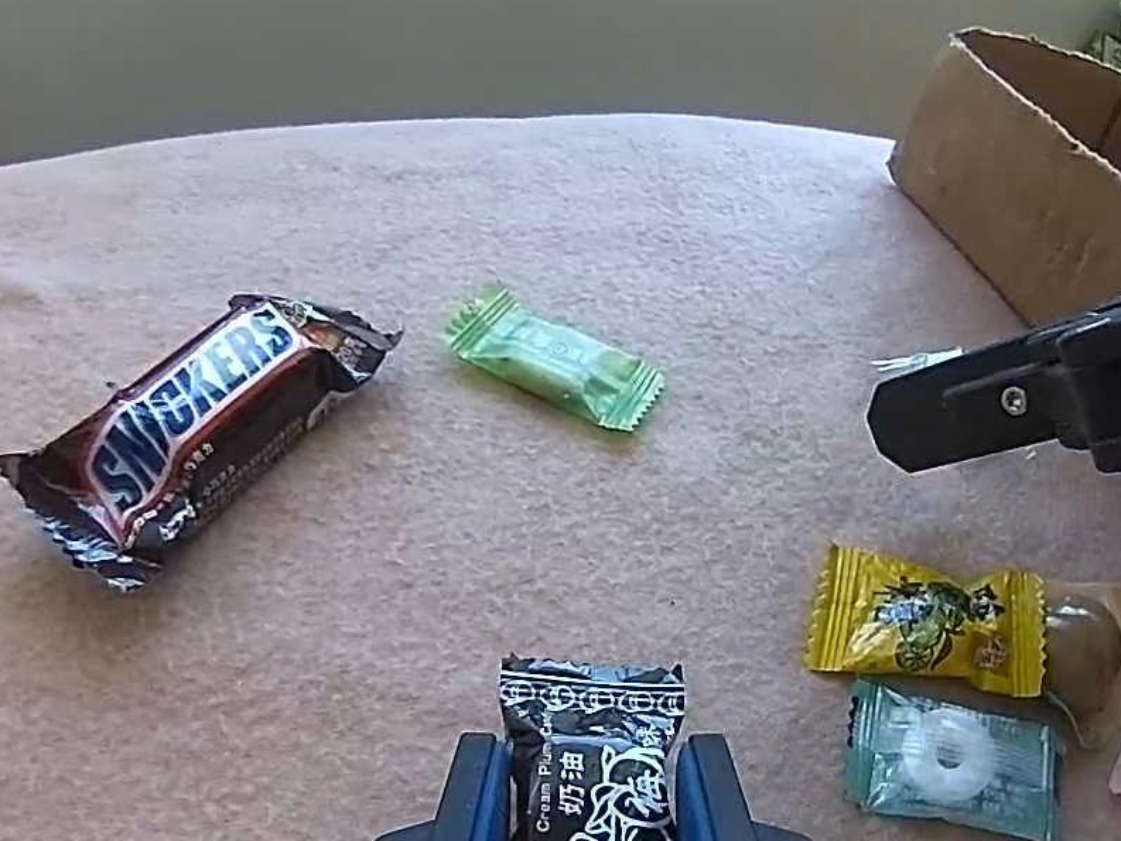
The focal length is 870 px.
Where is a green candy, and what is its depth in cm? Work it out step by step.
Location: (590, 378)
Endpoints: (457, 309), (648, 411)
Span in pixels = √((648 − 457)² + (411 − 309)²) = 217 px
True span ≈ 4.9 cm
Distance = focal length × true span / span in pixels = 870 × 4.9 / 217 = 19.6 cm
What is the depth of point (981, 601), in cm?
15.9
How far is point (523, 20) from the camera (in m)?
0.58
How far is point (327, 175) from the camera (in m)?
0.23
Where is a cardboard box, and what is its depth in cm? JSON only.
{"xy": [1045, 154], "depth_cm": 20.6}
